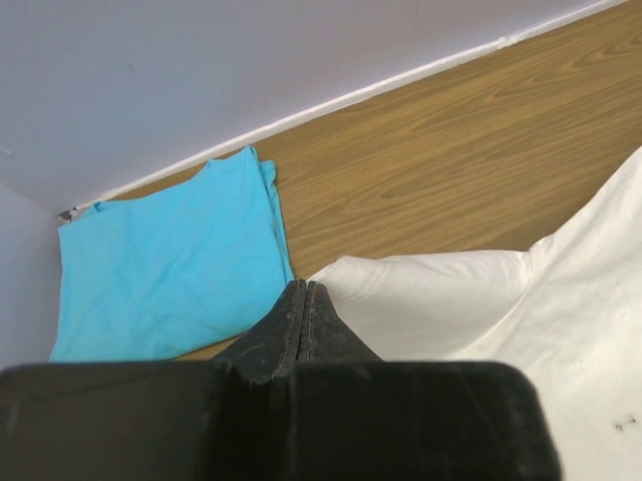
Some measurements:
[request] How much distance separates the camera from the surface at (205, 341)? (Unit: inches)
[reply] approximately 14.5 in
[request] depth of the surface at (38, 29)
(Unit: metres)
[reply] approximately 0.342 m
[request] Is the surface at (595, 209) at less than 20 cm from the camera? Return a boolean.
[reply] false
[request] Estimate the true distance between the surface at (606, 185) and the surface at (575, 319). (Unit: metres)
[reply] approximately 0.108 m
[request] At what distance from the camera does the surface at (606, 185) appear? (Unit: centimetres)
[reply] approximately 30.6 cm
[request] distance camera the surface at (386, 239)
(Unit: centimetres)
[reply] approximately 38.4 cm
